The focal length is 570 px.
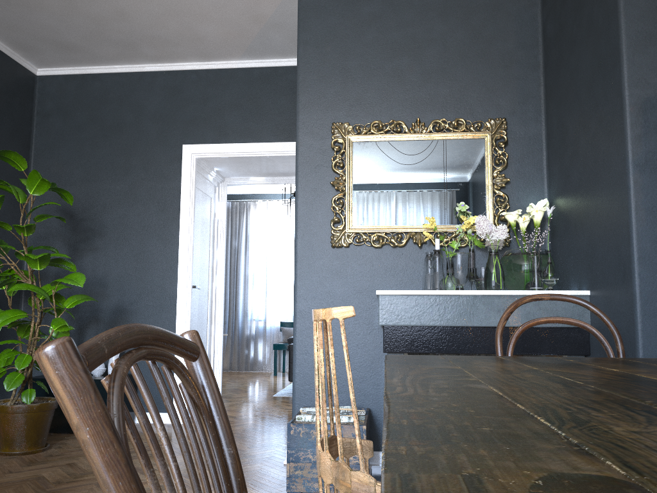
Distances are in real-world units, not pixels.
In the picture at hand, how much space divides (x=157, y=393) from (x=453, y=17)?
3.53 meters

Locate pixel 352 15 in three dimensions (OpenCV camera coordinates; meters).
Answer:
(0.15, -1.51, 3.58)

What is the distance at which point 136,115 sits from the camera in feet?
16.0

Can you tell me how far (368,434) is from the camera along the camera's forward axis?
309cm

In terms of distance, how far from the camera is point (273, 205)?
30.6ft

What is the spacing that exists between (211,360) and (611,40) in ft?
14.0

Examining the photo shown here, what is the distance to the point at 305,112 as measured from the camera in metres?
3.54

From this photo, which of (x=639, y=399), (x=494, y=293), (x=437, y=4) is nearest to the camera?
(x=639, y=399)

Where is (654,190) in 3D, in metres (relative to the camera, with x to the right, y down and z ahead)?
(1.27, -0.25, 2.21)

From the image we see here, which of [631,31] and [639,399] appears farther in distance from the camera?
[631,31]

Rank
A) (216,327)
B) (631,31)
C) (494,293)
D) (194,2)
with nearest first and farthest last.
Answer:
1. (631,31)
2. (494,293)
3. (194,2)
4. (216,327)

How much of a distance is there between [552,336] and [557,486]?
8.25 feet

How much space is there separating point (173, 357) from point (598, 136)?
2436 mm

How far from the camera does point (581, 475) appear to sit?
1.22 feet

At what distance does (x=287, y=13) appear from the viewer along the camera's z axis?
4.07 m

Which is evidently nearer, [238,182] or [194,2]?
[194,2]

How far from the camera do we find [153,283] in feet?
15.4

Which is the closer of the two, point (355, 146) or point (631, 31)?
point (631, 31)

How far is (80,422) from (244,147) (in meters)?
4.43

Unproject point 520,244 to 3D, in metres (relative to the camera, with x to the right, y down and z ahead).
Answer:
(1.12, -0.07, 3.32)

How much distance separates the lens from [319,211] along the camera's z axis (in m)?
3.46

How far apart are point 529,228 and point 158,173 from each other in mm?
3046

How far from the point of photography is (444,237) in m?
3.27
